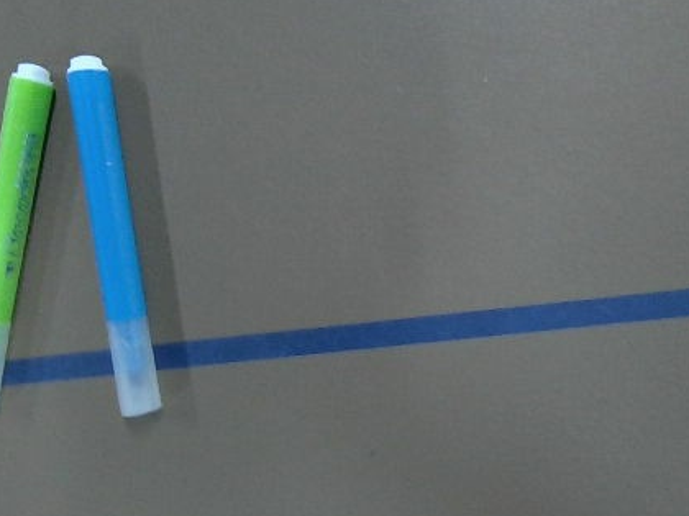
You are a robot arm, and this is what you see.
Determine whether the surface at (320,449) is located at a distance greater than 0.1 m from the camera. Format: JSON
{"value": true}
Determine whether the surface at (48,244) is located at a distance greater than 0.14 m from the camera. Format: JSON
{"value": true}
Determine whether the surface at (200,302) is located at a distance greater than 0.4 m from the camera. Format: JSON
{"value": false}
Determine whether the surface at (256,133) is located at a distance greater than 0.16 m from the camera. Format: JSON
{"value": true}
